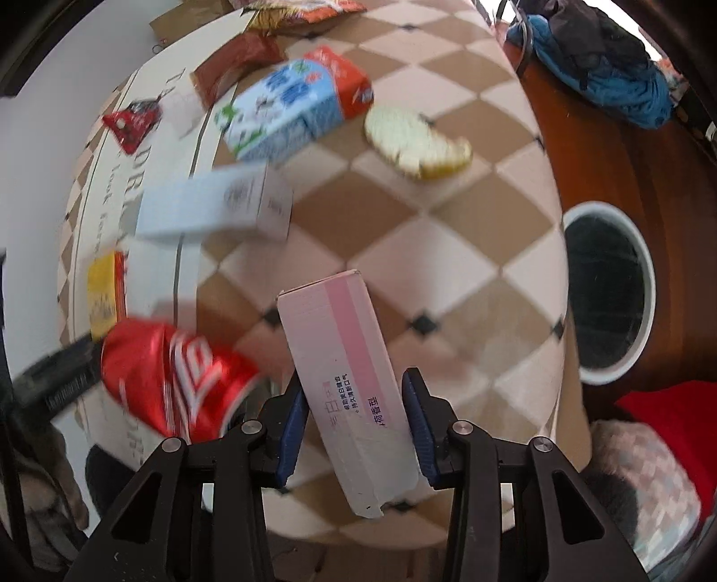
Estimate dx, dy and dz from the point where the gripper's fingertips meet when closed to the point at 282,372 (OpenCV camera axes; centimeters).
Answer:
(-4.3, 0.3, 2.1)

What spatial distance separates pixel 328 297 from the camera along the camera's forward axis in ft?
0.279

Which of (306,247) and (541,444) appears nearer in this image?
(541,444)

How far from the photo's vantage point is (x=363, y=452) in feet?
0.290

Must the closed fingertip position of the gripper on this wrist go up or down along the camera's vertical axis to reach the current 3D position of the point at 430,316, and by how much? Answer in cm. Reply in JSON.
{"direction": "up", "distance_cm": 3.0}

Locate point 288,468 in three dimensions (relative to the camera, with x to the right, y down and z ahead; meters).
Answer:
(-0.020, 0.048, 0.068)

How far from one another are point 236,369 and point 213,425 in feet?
0.096

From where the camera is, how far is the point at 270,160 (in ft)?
0.460

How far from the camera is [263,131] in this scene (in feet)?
0.394

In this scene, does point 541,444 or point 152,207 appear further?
point 152,207

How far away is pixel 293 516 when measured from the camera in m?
0.153

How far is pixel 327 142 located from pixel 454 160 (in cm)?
7.8

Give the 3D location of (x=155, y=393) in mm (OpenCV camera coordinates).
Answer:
(-111, 49, 116)

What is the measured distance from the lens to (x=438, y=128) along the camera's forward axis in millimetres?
134

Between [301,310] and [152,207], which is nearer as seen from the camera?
[301,310]

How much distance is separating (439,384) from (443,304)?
42mm

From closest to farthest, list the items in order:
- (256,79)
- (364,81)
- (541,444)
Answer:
(541,444) < (364,81) < (256,79)

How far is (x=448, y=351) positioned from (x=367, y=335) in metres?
0.067

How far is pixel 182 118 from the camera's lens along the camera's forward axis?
0.552ft

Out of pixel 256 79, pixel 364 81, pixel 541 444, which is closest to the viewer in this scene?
pixel 541 444

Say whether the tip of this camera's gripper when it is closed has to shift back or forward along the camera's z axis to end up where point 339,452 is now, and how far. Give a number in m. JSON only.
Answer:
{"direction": "back", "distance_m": 0.040}

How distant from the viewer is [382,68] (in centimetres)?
13.9

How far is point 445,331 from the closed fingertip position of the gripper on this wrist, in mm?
50

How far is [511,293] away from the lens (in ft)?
0.423

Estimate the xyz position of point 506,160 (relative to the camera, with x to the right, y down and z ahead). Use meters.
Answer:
(0.087, -0.083, 0.127)

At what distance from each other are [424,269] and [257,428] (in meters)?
0.106

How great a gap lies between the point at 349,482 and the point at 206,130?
24.6 centimetres
